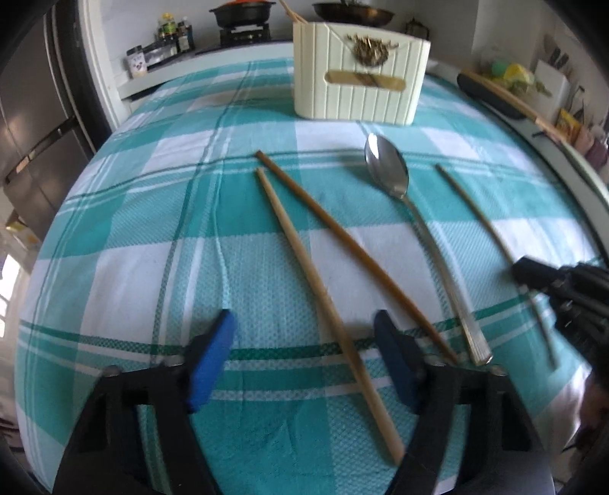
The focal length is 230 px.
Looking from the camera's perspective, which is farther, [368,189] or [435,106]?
[435,106]

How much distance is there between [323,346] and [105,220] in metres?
0.22

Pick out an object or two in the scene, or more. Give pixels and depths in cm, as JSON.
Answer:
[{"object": "holder", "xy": [361, 91], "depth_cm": 22.0}, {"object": "pale chopstick", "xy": [321, 293], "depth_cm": 12.8}]

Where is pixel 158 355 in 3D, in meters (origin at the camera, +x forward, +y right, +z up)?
(0.108, -0.084, -0.059)

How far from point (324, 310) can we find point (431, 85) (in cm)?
64.7

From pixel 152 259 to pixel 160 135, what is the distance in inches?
8.63

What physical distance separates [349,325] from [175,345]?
98 millimetres

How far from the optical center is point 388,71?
7.61 inches

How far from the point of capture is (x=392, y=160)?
0.592 ft

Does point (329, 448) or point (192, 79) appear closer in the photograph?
point (329, 448)

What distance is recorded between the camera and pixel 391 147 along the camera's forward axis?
0.18 meters

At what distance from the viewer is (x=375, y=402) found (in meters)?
0.09

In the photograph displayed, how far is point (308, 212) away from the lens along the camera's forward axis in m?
0.17

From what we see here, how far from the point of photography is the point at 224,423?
9.0 cm

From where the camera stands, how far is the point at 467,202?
178 millimetres

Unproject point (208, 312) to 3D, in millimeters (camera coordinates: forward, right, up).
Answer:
(124, -54, -34)

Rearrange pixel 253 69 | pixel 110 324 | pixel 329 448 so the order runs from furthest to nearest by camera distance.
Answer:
pixel 253 69, pixel 110 324, pixel 329 448

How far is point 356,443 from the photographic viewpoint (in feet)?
0.28
